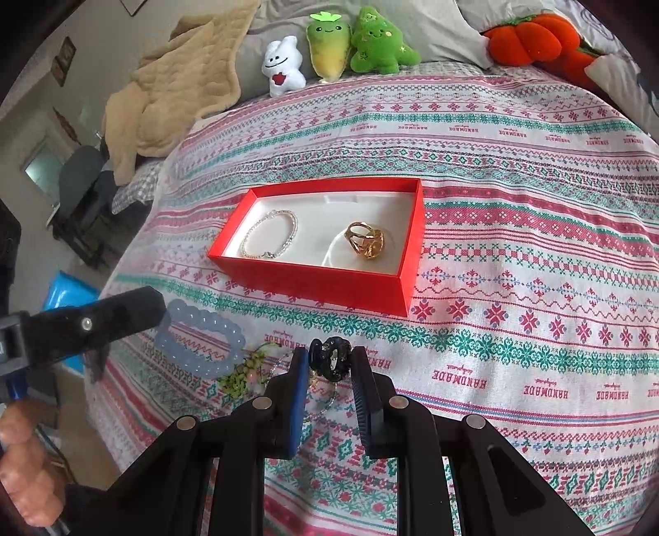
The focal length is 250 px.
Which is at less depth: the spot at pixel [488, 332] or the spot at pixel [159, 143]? the spot at pixel [488, 332]
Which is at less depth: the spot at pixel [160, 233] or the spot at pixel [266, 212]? the spot at pixel [266, 212]
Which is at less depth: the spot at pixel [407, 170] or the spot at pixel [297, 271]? the spot at pixel [297, 271]
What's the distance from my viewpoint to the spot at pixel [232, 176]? about 35.3 cm
